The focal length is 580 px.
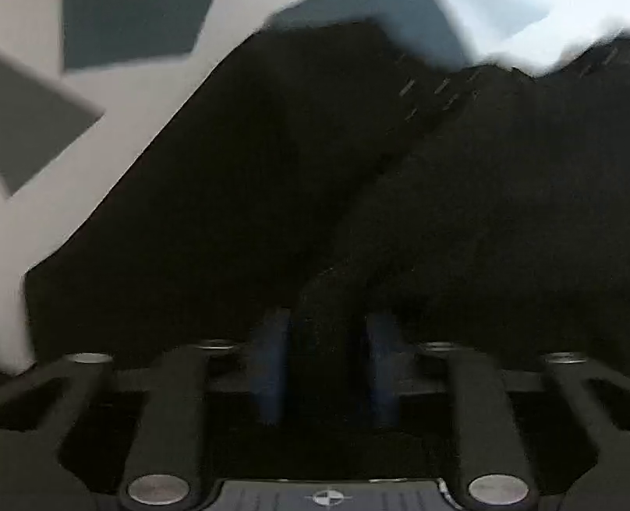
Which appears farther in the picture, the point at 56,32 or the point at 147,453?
the point at 56,32

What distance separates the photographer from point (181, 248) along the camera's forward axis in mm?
205

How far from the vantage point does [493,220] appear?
20.6 cm

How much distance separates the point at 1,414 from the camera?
0.257 feet

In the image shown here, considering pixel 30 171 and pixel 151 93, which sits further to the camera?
pixel 151 93

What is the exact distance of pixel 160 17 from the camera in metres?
0.258

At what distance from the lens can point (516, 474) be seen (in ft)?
0.212

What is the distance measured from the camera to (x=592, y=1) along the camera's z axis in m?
0.321

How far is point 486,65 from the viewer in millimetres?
264

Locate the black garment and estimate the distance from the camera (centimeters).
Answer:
(518, 204), 20.9 centimeters

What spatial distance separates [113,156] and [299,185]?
0.256ft

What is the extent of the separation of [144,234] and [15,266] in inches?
2.11

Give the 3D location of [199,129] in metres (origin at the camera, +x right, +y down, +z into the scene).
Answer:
(-0.046, -0.050, 0.226)

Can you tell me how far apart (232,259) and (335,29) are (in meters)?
0.119

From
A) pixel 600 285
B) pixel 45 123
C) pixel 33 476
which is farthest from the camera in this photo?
pixel 45 123

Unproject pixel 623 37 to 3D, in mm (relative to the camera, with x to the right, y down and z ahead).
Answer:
(180, -122, 286)

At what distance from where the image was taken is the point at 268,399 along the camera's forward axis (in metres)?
0.094
